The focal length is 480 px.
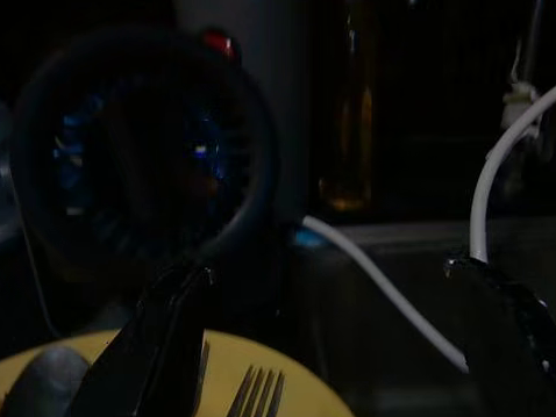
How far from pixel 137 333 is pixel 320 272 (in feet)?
1.25

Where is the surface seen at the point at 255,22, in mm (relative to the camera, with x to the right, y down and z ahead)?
(-18, -152, 386)

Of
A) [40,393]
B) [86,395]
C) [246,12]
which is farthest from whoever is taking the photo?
[246,12]

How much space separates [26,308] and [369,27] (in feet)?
1.22

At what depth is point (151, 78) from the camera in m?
0.28

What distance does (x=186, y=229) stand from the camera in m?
0.28

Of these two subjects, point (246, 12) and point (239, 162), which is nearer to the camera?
point (239, 162)

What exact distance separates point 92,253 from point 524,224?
16.50 inches

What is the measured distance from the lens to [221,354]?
243mm

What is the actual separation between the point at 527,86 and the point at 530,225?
144mm

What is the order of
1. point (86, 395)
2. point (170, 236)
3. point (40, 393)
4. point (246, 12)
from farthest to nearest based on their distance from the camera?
1. point (246, 12)
2. point (170, 236)
3. point (40, 393)
4. point (86, 395)

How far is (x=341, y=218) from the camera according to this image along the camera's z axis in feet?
1.61

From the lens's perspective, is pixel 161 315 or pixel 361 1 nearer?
pixel 161 315

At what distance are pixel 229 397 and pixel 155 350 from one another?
0.530ft

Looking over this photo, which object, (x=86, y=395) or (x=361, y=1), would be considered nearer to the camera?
(x=86, y=395)

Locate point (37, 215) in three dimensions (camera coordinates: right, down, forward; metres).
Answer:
(-0.123, 0.004, 0.248)

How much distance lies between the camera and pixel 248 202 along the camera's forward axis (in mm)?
291

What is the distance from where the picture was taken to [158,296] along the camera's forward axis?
0.09 m

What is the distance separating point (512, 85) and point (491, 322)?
1.692 feet

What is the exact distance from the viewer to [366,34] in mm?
441

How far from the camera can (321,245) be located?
46.6cm

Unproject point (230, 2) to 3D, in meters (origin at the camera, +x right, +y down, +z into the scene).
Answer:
(-0.037, -0.165, 0.380)

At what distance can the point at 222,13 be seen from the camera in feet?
1.26
